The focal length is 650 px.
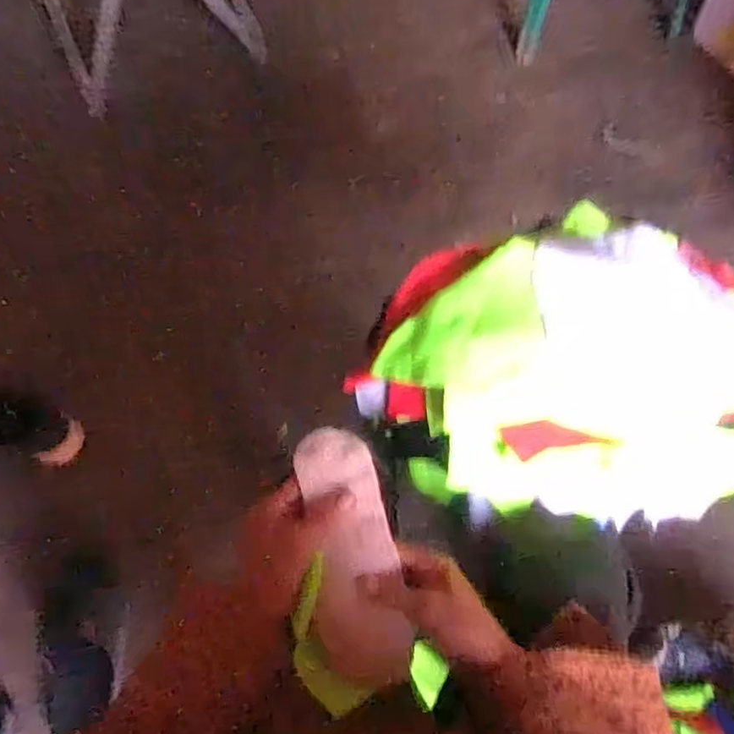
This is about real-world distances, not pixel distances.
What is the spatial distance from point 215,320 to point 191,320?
0.052 metres

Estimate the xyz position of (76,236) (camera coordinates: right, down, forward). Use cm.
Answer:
(-62.3, -26.9, 141.4)

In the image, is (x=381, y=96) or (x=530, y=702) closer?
(x=530, y=702)

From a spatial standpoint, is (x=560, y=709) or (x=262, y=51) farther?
(x=262, y=51)

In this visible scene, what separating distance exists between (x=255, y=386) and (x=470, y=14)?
1.138 metres

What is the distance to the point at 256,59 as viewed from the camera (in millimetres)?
1536

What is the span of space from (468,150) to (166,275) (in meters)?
0.739

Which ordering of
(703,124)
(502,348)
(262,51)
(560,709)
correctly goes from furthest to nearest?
(262,51) > (703,124) > (502,348) > (560,709)

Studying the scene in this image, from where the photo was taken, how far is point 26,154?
4.264 ft

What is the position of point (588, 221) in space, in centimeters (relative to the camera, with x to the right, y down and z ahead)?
(19.4, -12.3, 60.4)

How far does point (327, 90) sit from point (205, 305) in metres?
0.598

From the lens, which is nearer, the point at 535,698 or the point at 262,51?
the point at 535,698

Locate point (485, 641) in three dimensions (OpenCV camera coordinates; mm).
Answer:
(88, 205, 458)

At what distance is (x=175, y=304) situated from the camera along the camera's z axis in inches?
56.26

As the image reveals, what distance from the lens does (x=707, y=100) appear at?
4.566 ft

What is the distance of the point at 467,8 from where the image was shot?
1837 mm

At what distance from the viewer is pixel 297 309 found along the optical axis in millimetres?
1524

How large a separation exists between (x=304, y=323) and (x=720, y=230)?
85.7 centimetres

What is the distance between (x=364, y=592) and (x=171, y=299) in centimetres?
108.7

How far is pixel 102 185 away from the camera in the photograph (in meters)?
1.437

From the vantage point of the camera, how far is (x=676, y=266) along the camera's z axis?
1.897 feet

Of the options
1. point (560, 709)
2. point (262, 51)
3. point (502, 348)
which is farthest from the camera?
point (262, 51)

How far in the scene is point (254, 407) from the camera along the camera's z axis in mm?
1499
